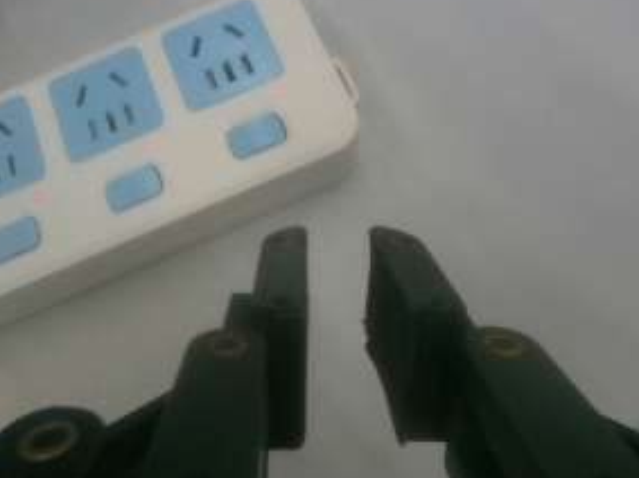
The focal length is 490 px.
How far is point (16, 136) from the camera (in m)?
0.162
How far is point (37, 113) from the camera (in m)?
0.163
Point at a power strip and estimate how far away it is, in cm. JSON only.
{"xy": [188, 129], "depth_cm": 15.6}
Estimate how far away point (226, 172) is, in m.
0.151
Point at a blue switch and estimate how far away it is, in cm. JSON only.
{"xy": [254, 136], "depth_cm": 15.2}
